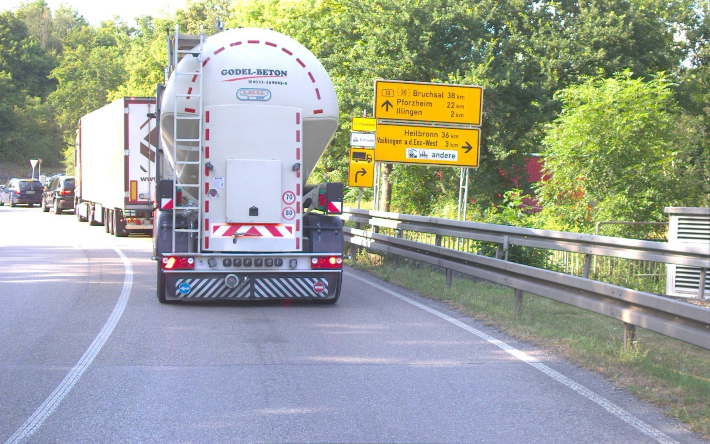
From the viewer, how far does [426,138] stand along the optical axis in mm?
31546

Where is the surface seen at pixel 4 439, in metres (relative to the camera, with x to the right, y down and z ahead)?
(-2.19, 1.38, 7.96)

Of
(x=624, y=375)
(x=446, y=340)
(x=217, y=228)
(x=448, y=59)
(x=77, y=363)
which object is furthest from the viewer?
(x=448, y=59)

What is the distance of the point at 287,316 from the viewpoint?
1597 cm

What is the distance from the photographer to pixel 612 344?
13.4m

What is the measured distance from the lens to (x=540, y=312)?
1714 cm

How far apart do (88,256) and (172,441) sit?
20438 millimetres

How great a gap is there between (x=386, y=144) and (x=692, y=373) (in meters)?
17.6

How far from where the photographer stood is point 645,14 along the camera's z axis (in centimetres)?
3896

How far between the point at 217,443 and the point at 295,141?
9.31 meters

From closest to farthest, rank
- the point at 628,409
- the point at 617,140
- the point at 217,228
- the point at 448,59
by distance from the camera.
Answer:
the point at 628,409 → the point at 217,228 → the point at 617,140 → the point at 448,59

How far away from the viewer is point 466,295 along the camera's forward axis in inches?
739

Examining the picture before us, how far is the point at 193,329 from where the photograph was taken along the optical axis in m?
14.3

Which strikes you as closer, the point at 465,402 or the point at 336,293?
the point at 465,402

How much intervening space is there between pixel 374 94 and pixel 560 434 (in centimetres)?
2971

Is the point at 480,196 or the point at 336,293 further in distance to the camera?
the point at 480,196

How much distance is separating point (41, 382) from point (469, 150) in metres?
22.3

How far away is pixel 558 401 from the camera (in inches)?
381

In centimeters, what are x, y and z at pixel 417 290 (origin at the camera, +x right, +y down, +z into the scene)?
(103, 115, 2014)

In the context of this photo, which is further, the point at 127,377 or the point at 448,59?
the point at 448,59

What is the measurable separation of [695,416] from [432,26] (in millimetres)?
29477

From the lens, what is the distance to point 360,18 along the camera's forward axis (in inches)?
1573

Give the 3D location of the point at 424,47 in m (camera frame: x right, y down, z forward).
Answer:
(2.11, -4.95, 37.13)
